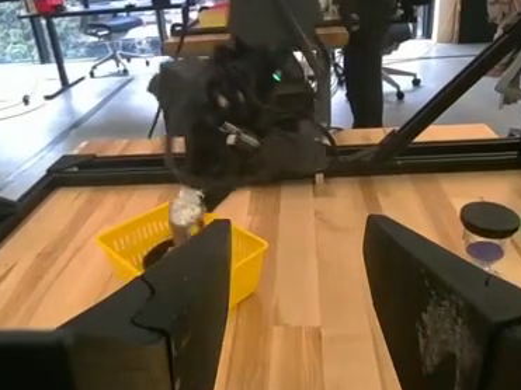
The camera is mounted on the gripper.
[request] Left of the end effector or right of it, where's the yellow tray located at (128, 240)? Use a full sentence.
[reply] To grasp the yellow tray located at (128, 240), the jaws have to slide left.
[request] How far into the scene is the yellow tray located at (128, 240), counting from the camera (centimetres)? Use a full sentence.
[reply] By my estimate, the yellow tray located at (128, 240) is 49.5 cm from the camera.
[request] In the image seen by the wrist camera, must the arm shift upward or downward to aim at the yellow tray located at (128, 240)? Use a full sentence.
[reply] Going by the hand-eye camera, the hand must shift toward the yellow tray located at (128, 240) down.
